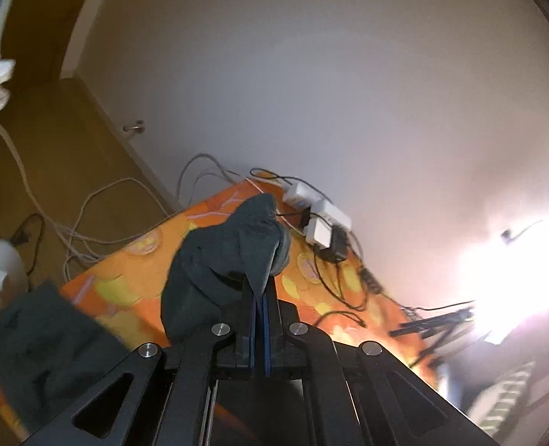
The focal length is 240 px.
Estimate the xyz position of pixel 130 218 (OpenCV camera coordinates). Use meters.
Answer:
(-0.420, -0.014, 0.597)

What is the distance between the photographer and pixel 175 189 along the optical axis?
682 millimetres

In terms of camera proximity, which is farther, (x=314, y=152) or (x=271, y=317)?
(x=314, y=152)

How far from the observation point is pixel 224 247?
5.06 inches

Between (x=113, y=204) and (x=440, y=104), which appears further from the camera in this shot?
(x=113, y=204)

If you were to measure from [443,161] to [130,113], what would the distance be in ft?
2.99

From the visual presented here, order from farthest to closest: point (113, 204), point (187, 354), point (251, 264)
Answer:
point (113, 204)
point (251, 264)
point (187, 354)

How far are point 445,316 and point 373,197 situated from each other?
0.31 meters

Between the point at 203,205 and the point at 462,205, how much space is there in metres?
0.52

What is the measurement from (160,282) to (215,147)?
428 millimetres

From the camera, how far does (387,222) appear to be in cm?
48.2

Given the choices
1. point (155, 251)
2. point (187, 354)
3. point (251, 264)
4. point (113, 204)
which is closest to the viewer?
point (187, 354)

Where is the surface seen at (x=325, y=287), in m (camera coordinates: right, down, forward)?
(0.089, 0.113, 0.393)

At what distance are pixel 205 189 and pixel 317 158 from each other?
12.74 inches

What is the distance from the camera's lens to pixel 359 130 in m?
0.42

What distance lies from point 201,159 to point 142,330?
1.638 feet

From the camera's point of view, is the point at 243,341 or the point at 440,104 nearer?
the point at 243,341

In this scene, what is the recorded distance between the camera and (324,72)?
39.4 centimetres

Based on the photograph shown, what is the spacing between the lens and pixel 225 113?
0.51 metres

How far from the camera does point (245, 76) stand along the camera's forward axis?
457 millimetres

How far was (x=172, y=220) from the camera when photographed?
288mm

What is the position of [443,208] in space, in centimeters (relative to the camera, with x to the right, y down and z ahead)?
(36.3, -3.0, 40.8)

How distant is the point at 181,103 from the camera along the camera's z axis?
0.55 meters
